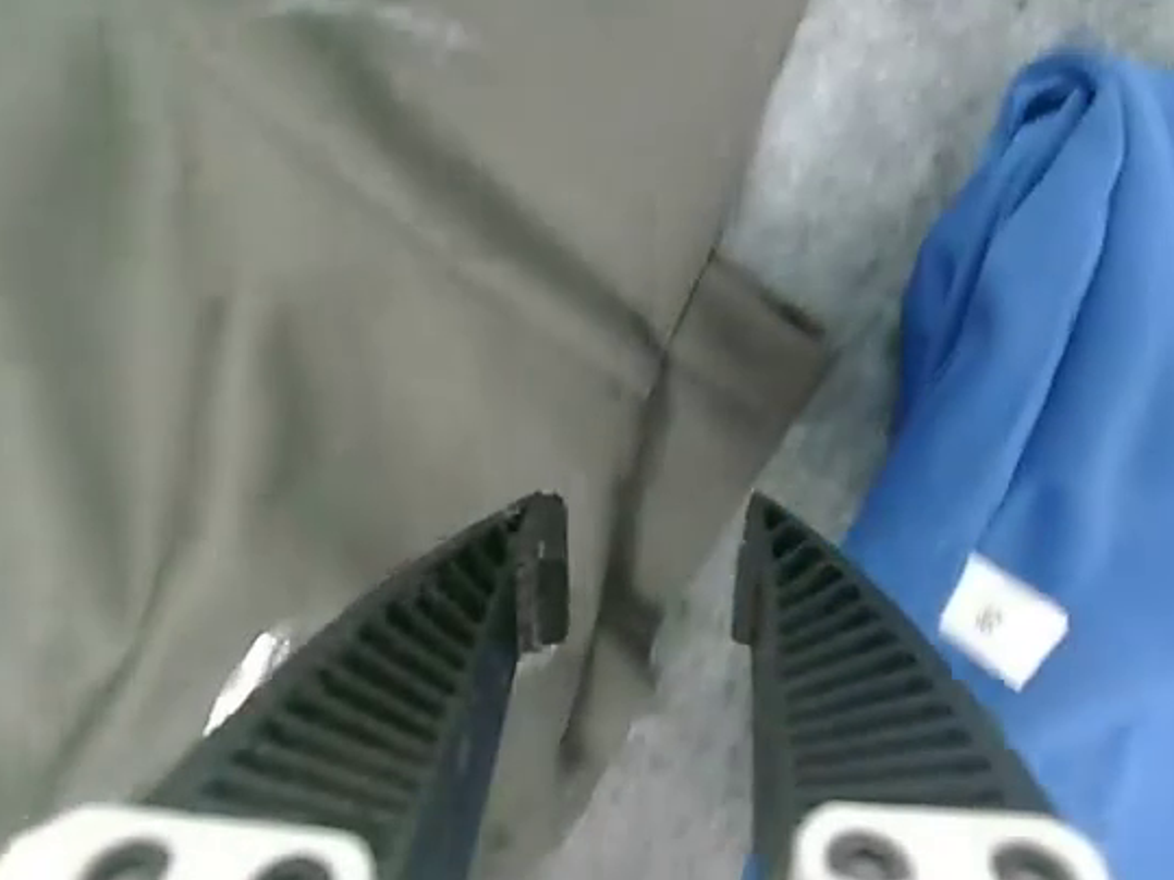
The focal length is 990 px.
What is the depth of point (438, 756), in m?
0.088
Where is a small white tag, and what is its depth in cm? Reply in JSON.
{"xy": [998, 619], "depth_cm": 16.0}
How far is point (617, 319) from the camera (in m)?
0.175
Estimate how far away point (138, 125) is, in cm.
16.1
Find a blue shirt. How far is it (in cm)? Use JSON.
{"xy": [1101, 386], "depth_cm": 15.1}
